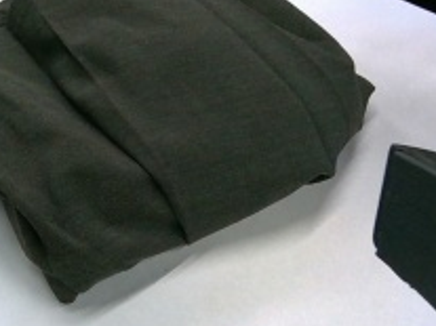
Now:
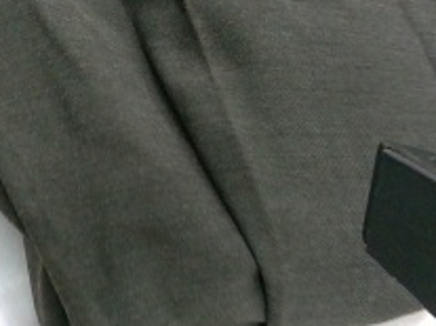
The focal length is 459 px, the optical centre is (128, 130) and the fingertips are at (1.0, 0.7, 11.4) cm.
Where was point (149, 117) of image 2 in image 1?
[64, 117]
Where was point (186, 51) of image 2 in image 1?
[80, 77]
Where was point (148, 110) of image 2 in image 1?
[63, 114]
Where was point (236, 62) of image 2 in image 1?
[109, 71]
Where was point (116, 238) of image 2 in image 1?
[56, 182]
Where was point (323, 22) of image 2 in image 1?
[155, 33]
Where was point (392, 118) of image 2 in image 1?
[217, 72]
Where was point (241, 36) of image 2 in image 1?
[106, 56]
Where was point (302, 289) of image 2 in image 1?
[188, 184]
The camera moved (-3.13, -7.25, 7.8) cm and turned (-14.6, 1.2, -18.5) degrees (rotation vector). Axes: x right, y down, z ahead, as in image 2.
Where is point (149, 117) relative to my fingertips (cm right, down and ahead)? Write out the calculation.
Match in image 1: (64, 117)
Lens distortion: small
With the camera's turn undone = (64, 117) rotated by (14.6, -1.2, 18.5) degrees = (78, -24)
Disparity in y = -24 - 117 = -141 px
Pixels from centre = -24 - 130 = -154 px
Depth = (focal length · move down - pixels from centre · move ahead) / disparity = (459 · (-7.25) - (-154) · 7.8) / (-141) = (-3327.75 - (-1201.2)) / (-141) = -2126.55 / (-141) = 15.1 cm
Right of the camera = (x - centre x) · depth / focal length = (149 - 128) · 15.1 / 459 = 0.7 cm
Down from the camera = (y - centre y) · depth / focal length = (117 - 130) · 15.1 / 459 = -0.4 cm
From the fingertips = (right, down, depth) - fingertips = (0.7, -0.4, 15.1) - (1.0, 0.7, 11.4) = (-0.3, -1.1, 3.7) cm
Is that point where the fingertips would close? no
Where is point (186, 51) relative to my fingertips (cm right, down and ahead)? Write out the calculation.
Match in image 1: (80, 77)
Lens distortion: small
With the camera's turn undone = (80, 77) rotated by (14.6, -1.2, 18.5) degrees = (107, -62)
Disparity in y = -62 - 51 = -113 px
Pixels from centre = -62 - 130 = -192 px
Depth = (focal length · move down - pixels from centre · move ahead) / disparity = (459 · (-7.25) - (-192) · 7.8) / (-113) = (-3327.75 - (-1497.6)) / (-113) = -1830.15 / (-113) = 16.2 cm
Right of the camera = (x - centre x) · depth / focal length = (186 - 128) · 16.2 / 459 = 2.0 cm
Down from the camera = (y - centre y) · depth / focal length = (51 - 130) · 16.2 / 459 = -2.8 cm
From the fingertips = (right, down, depth) - fingertips = (2.0, -2.8, 16.2) - (1.0, 0.7, 11.4) = (1.0, -3.5, 4.8) cm
Is that point where the fingertips would close? no
